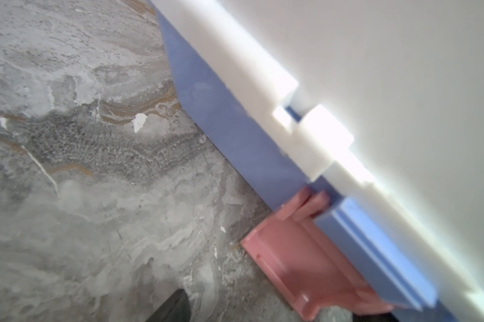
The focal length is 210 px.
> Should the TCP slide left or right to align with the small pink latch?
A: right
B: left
A
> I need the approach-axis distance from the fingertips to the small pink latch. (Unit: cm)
0.7 centimetres
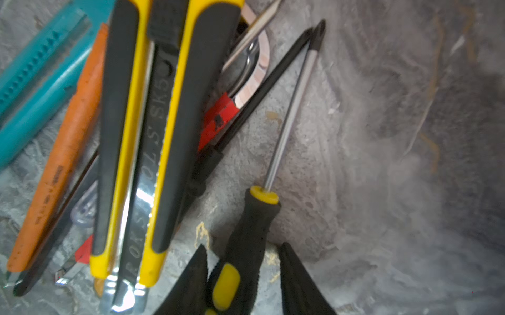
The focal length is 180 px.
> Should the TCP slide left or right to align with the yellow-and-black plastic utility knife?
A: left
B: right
A
